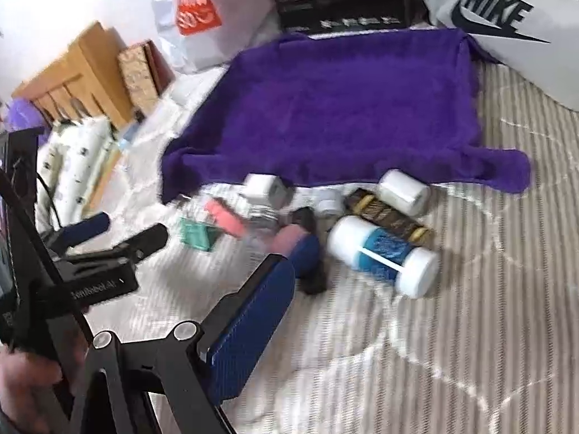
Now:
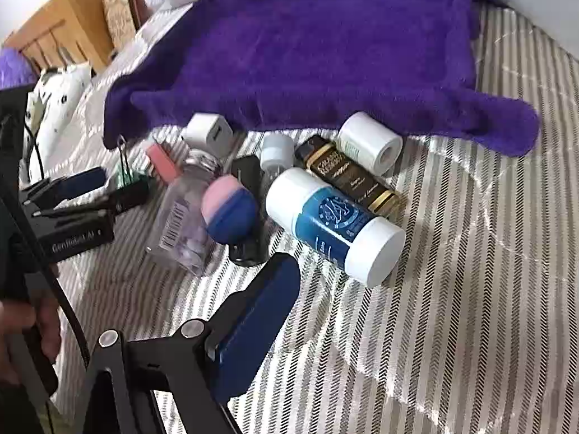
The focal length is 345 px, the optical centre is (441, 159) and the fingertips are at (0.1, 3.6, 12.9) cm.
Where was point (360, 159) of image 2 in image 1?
[398, 206]
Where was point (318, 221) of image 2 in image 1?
[374, 254]
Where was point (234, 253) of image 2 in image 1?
[303, 284]
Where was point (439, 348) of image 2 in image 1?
[470, 339]
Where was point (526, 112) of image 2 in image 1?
[520, 159]
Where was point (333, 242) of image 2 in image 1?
[386, 269]
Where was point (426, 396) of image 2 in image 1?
[464, 376]
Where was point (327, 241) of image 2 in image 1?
[381, 268]
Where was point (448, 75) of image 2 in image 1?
[458, 134]
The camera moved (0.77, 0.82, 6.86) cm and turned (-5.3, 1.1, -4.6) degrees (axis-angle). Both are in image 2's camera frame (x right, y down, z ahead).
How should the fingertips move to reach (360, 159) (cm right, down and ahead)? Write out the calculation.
Same point in image 1: (398, 206)
Lens distortion: small
Without the rotation = (398, 206) rotated by (5.3, -1.1, 4.6) degrees = (389, 170)
Disparity in x = 389 − 360 = 29 px
Pixels from centre = 389 − 441 = -52 px
Depth = (focal length × move right − pixels from centre × move ahead) / disparity = (345 × 0.77 − (-52) × 6.86) / 29 = (265.65 − (-356.72)) / 29 = 622.37 / 29 = 21.5 cm
Right of the camera = (x − centre x) × depth / focal length = (360 − 441) × 21.5 / 345 = -5.0 cm
Down from the camera = (y − centre y) × depth / focal length = (159 − 159) × 21.5 / 345 = 0.0 cm
Offset = (right, down, depth) − fingertips = (-5.0, 0.0, 21.5) − (0.1, 3.6, 12.9) = (-5.1, -3.6, 8.6) cm
Between the fingers? no
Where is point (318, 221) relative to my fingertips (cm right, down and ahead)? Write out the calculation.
Same point in image 1: (374, 254)
Lens distortion: too large to triangulate
Depth ≈ 16.3 cm
Right of the camera ≈ -6.2 cm
Down from the camera ≈ 3.1 cm
Offset = (right, down, depth) − fingertips = (-6.2, 3.1, 16.3) − (0.1, 3.6, 12.9) = (-6.3, -0.5, 3.4) cm
Between the fingers? no
